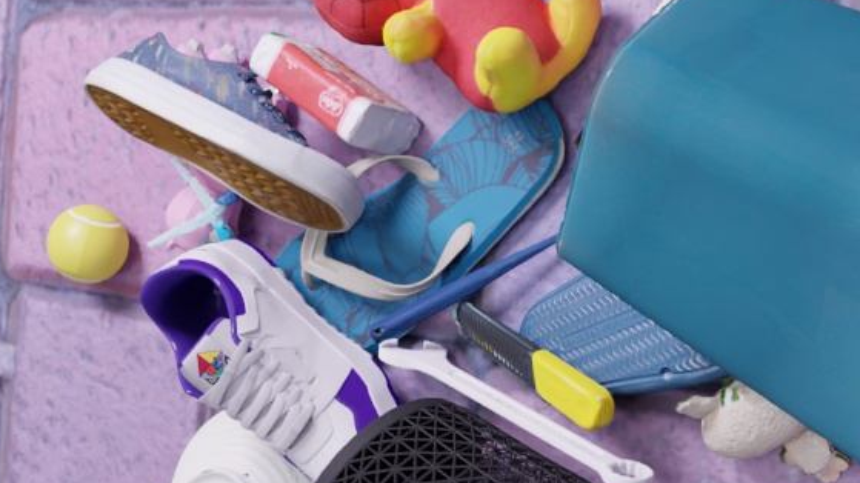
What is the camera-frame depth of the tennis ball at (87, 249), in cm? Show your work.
Opposite edges: (45, 244), (129, 244)
Actual span across the line of sight ≈ 6.9 cm
Apparent span = 129 − 45 = 84 px
Focal length ≈ 1410 px
Depth = focal length × actual span / apparent span = 1410 × 6.9 / 84 = 115.8 cm
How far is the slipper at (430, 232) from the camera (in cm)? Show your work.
Opposite edges: (310, 305), (560, 119)
Actual span across the line of sight ≈ 22.7 cm
Apparent span = √((560 − 310)² + (305 − 119)²) = 312 px
Depth = focal length × actual span / apparent span = 1410 × 22.7 / 312 = 102.6 cm
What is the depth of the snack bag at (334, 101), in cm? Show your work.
Opposite edges: (258, 40), (410, 148)
Actual span across the line of sight ≈ 13.7 cm
Apparent span = √((410 − 258)² + (148 − 40)²) = 186 px
Depth = focal length × actual span / apparent span = 1410 × 13.7 / 186 = 103.9 cm
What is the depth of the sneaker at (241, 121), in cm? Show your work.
Opposite edges: (102, 62), (362, 212)
Actual span across the line of sight ≈ 21.4 cm
Apparent span = √((362 − 102)² + (212 − 62)²) = 300 px
Depth = focal length × actual span / apparent span = 1410 × 21.4 / 300 = 100.6 cm
